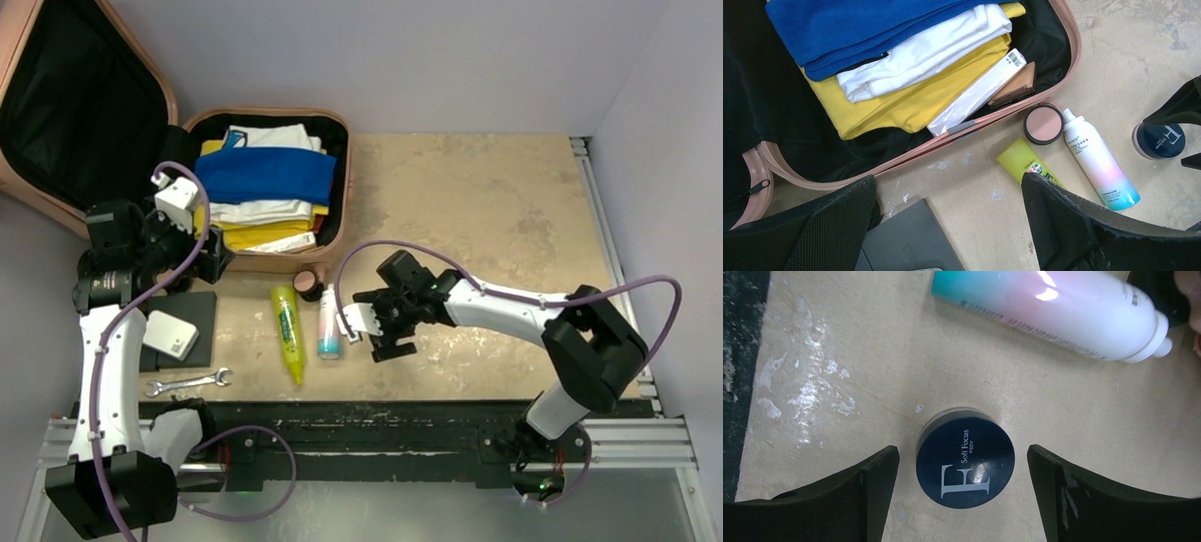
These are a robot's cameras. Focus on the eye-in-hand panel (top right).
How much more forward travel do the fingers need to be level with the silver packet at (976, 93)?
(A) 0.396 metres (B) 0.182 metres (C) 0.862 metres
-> (B)
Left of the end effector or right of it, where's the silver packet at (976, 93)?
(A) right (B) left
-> (A)
